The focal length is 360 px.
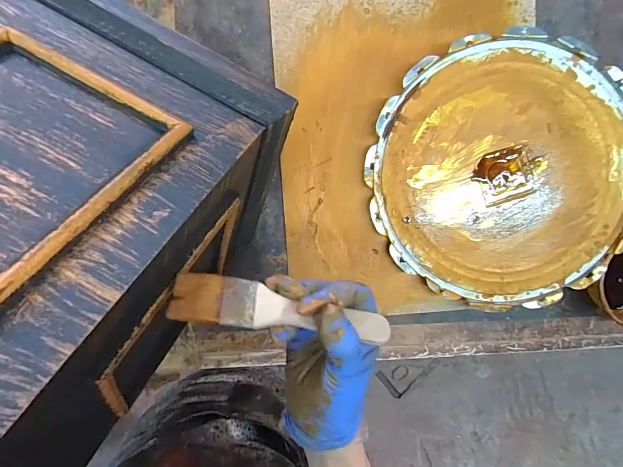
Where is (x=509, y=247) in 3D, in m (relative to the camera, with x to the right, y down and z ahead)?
(0.230, 0.016, 0.405)

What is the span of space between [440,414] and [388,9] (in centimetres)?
119.3

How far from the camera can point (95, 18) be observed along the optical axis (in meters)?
0.266

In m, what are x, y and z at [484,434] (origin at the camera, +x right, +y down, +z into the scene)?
(0.568, 0.656, 1.148)

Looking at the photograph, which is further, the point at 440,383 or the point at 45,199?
the point at 440,383

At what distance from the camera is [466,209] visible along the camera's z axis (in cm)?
41.3

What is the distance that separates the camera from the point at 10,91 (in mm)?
217

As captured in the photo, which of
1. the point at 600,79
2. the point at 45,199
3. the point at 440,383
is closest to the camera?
the point at 45,199

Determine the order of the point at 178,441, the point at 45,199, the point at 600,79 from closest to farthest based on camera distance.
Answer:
the point at 45,199 < the point at 600,79 < the point at 178,441

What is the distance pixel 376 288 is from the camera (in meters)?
0.445

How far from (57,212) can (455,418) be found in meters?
1.307

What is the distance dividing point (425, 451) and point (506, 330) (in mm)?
931

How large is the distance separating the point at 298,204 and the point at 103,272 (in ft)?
0.906

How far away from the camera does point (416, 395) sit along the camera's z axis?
3.887 feet

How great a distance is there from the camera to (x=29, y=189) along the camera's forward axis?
0.190m

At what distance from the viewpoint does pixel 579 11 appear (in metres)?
0.415

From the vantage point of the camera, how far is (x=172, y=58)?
268mm

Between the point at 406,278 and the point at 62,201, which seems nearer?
the point at 62,201

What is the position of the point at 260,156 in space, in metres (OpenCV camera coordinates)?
(-0.039, -0.061, 0.291)

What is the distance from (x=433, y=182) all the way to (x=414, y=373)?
957mm

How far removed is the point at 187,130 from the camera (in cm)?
23.3

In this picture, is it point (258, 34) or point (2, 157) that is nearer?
point (2, 157)

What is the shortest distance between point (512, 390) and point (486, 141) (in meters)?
1.096
